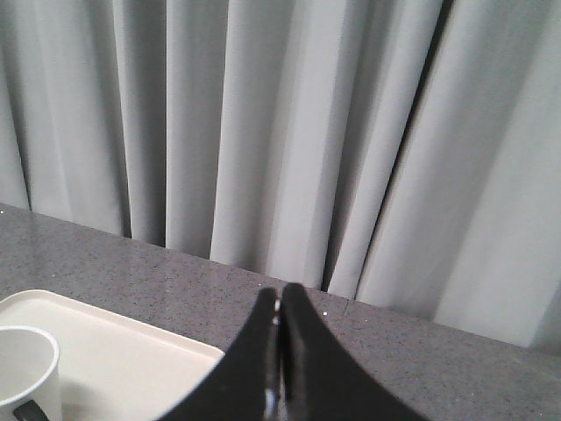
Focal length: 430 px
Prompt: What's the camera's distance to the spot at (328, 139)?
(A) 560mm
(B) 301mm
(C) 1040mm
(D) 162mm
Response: A

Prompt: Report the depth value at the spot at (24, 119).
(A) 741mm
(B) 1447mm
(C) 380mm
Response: A

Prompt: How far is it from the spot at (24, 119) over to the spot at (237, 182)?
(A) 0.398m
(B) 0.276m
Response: A

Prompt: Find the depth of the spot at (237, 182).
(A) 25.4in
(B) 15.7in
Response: A

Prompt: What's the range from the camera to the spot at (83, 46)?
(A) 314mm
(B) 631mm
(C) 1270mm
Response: B

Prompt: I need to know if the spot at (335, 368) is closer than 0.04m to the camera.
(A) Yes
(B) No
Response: B

